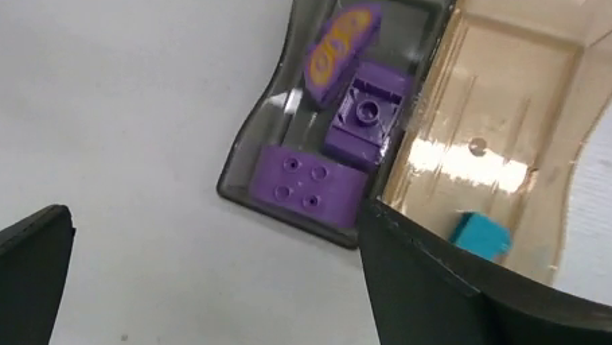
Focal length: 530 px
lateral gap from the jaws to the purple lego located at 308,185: Right: 4.7 cm.
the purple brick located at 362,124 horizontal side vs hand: Right.
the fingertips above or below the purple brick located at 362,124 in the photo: Below.
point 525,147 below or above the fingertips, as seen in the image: Above.
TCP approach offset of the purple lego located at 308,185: 8.9 cm.
